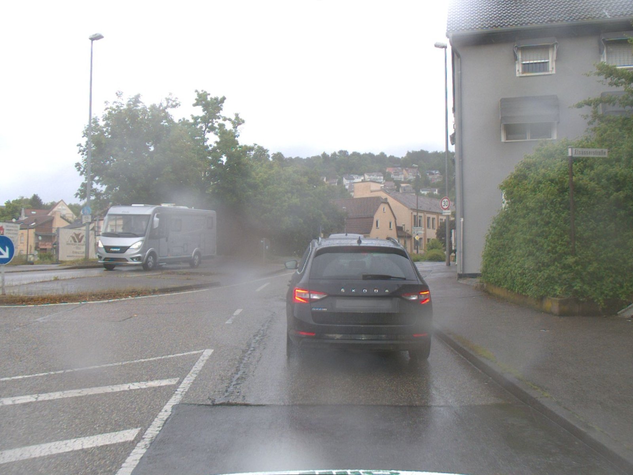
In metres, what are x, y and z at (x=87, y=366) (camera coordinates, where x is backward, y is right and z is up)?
(-7.21, -2.59, -1.39)

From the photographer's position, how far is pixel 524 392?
6.13 metres

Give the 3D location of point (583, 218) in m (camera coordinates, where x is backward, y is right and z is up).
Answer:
(-11.80, 4.94, 0.34)

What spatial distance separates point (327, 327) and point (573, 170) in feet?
23.9

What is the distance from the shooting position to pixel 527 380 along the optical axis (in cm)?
650

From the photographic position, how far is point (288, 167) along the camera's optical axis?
219ft

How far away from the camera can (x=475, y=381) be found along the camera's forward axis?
6.75 metres

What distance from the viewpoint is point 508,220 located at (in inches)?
565

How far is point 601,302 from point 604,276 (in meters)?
0.54

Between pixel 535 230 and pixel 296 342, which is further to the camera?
pixel 535 230

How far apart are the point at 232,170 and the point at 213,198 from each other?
374 cm

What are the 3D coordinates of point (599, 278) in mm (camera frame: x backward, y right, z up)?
(-11471, 5089, -699)

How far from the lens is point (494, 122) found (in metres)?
20.5

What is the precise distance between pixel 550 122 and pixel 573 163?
8.81m

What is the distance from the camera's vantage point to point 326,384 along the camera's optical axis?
6.63m

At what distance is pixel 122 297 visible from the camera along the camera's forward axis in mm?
14475

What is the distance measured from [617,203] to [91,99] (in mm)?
23697

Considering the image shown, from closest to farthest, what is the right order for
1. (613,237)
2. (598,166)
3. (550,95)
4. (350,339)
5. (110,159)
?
(350,339) < (613,237) < (598,166) < (550,95) < (110,159)

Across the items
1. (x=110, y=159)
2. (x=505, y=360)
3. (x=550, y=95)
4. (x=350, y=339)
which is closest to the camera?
(x=350, y=339)

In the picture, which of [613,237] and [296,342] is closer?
[296,342]

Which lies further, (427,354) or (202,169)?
(202,169)

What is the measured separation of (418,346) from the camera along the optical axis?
672 centimetres

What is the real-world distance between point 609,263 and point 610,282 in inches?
14.0
